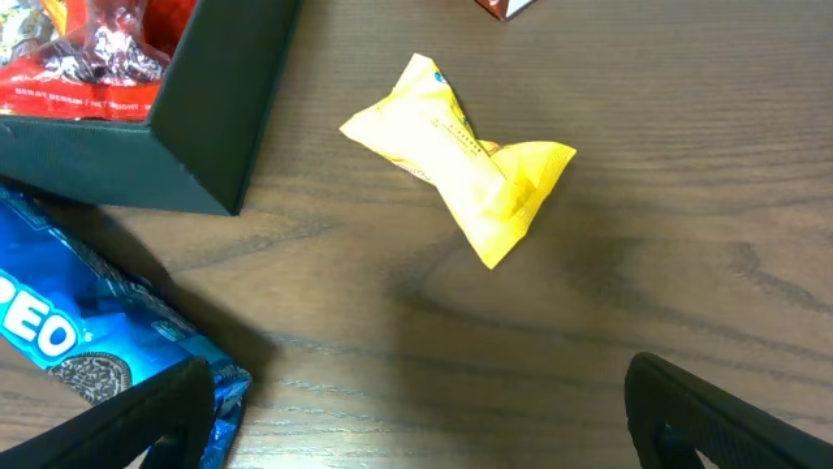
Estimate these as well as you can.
<question>Suppose a tracker confused the two and placed the blue Oreo packet at pixel x=87, y=323 at the yellow wrapper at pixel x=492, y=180's location. In the image, is its error toward the right or left?</question>
<answer>right</answer>
<question>To swap the blue Oreo packet at pixel x=87, y=323 and the yellow wrapper, which way should someone at the camera slide the blue Oreo packet at pixel x=87, y=323, left or right?</question>
<answer>right</answer>
